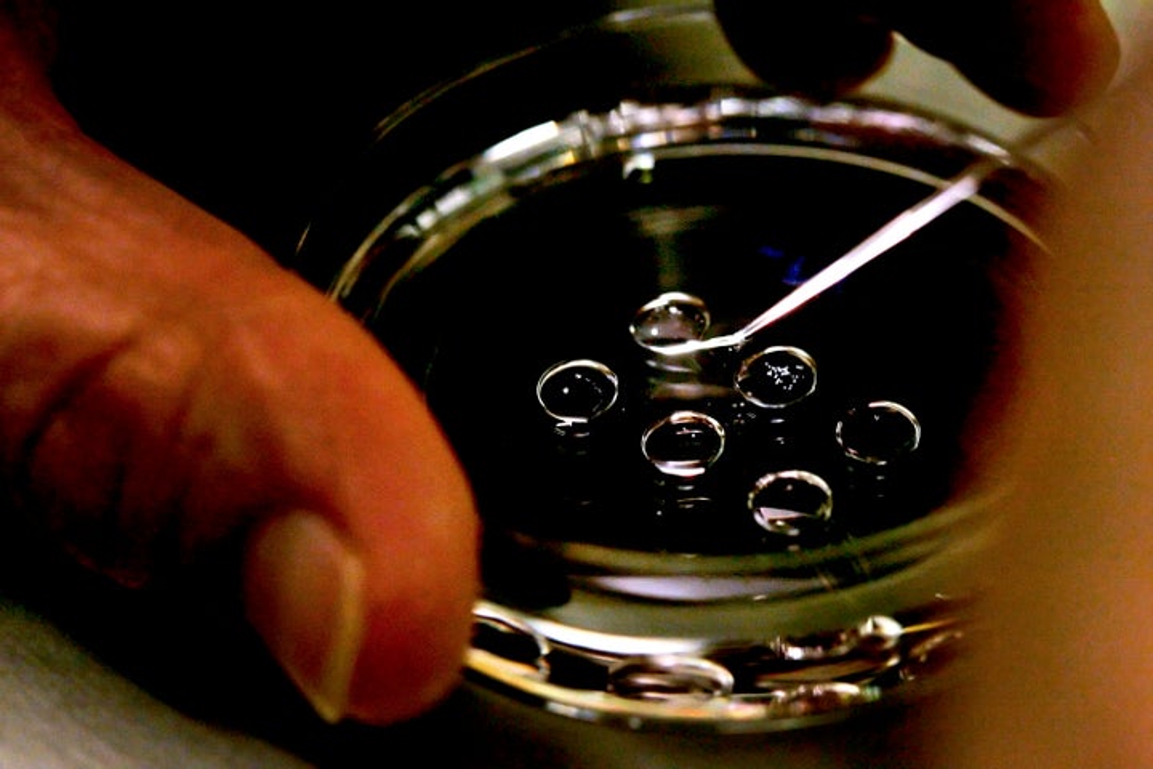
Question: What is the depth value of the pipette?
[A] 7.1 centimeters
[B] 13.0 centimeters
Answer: B

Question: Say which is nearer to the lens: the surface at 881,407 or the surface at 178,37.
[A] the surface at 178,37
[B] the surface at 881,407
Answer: B

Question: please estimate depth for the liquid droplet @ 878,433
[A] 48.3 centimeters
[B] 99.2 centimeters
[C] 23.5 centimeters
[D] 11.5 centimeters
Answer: D

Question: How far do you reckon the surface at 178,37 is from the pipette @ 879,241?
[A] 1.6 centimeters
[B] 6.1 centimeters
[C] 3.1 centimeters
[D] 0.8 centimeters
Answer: B

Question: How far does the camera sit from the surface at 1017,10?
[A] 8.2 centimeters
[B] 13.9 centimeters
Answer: B

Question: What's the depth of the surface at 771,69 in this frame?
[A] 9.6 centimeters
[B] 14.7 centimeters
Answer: B

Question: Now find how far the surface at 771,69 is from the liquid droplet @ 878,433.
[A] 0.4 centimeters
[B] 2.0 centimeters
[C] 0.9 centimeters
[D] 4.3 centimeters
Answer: D

